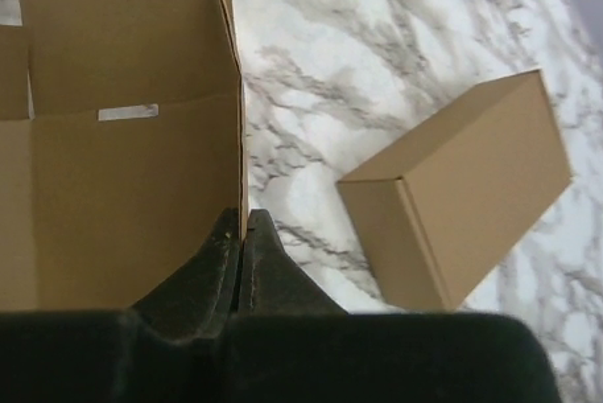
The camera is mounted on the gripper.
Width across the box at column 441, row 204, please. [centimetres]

Approximately 10 centimetres.

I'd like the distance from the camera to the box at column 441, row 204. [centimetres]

Roughly 31 centimetres.

